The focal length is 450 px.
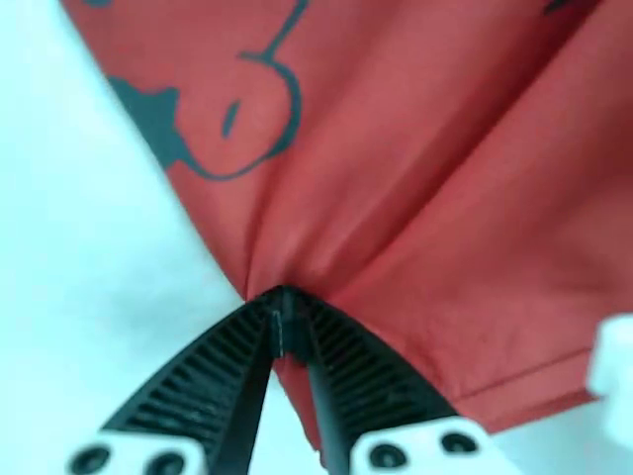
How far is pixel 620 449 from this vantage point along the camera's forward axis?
147mm

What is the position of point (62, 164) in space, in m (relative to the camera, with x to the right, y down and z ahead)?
(-0.063, -0.018, 0.112)

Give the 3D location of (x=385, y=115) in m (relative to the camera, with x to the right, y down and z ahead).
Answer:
(0.018, -0.031, 0.114)

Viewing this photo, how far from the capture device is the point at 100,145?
111 mm

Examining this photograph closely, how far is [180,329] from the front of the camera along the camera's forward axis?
0.427ft

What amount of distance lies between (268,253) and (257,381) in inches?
1.35

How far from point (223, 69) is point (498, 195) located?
7.9 centimetres

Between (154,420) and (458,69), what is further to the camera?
(458,69)

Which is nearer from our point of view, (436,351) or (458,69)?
(458,69)

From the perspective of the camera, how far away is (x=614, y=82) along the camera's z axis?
0.11 meters

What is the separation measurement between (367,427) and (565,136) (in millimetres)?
89

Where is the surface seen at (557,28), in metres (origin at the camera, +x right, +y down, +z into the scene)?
(0.059, -0.051, 0.109)

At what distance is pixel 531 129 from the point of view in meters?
0.12

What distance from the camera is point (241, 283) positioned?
0.413ft

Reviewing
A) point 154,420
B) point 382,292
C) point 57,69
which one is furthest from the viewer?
point 382,292

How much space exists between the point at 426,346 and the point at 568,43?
0.290 feet

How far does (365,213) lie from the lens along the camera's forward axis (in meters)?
0.12

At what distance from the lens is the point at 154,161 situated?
0.11m

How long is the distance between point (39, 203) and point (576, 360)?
0.16 meters

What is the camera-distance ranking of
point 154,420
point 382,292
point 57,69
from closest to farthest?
point 154,420
point 57,69
point 382,292

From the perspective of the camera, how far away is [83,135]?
0.360 ft

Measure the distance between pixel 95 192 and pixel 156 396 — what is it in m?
0.06

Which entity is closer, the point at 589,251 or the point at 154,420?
the point at 154,420
